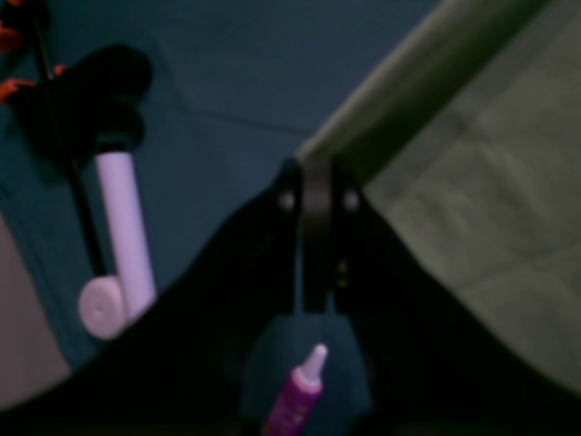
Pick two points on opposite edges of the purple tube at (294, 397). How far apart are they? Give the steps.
Physical size ≈ 1.6 cm
Edges: (281, 390), (313, 407)
Apparent size = √((313 − 281)² + (407 − 390)²) = 36 px
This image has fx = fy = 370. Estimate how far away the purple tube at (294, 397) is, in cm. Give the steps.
Distance from the camera = focal length × physical size ÷ apparent size = 370 × 1.6 ÷ 36 = 16.4 cm
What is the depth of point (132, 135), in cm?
19.2
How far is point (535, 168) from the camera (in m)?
0.121
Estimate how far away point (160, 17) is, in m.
0.183
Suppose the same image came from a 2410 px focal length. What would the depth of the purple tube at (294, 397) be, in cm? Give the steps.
Distance from the camera = focal length × physical size ÷ apparent size = 2410 × 1.6 ÷ 36 = 107.1 cm
